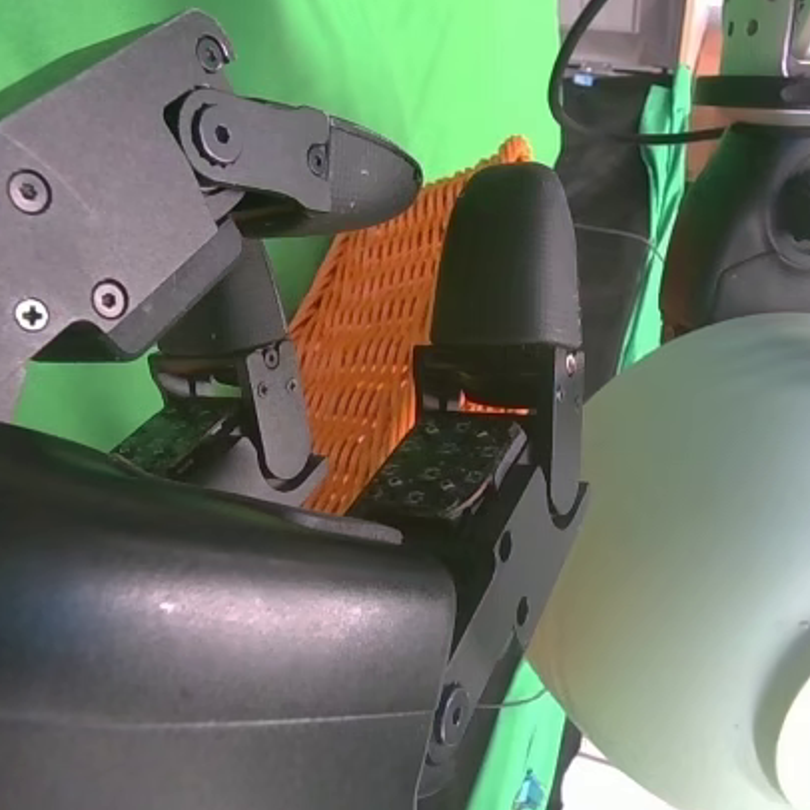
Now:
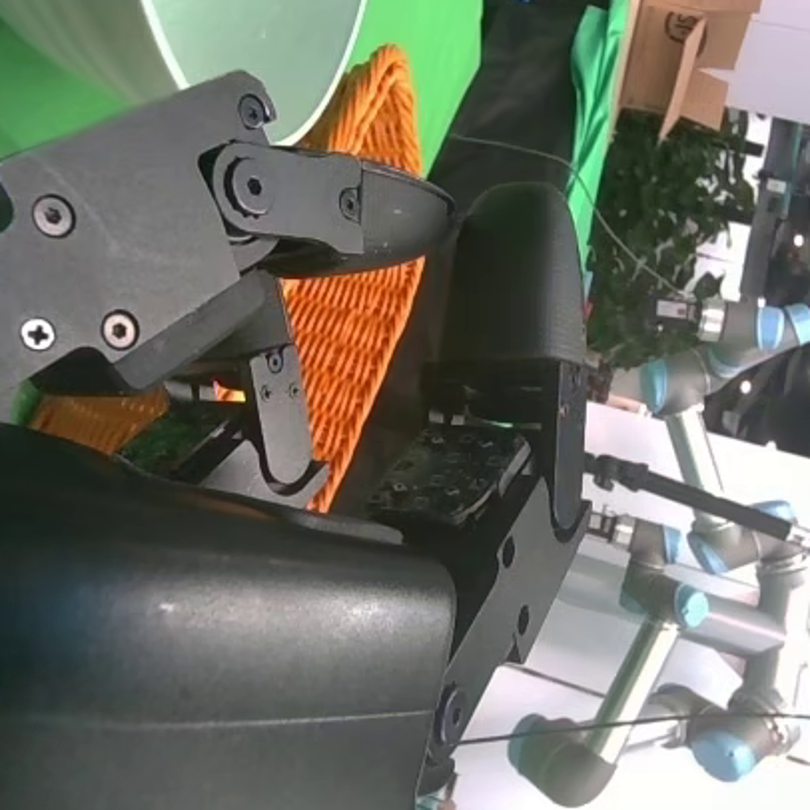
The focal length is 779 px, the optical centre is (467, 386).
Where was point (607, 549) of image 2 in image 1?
hidden
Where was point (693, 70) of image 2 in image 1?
hidden
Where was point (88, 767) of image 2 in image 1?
on the gripper
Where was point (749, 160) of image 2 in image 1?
hidden
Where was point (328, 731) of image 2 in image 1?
on the gripper
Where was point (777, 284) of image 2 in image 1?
out of view
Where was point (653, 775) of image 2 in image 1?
out of view
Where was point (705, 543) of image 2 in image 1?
out of view
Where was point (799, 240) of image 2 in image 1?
out of view
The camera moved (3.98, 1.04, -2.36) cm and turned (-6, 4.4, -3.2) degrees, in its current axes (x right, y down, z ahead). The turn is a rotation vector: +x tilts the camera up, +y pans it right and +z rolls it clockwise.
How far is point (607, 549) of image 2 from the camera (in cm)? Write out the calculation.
Match in image 1: hidden, so can't triangulate
Estimated depth ≈ 155.3 cm
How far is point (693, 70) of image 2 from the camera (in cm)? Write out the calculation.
Match in image 1: hidden, so can't triangulate
Estimated depth ≈ 227.0 cm
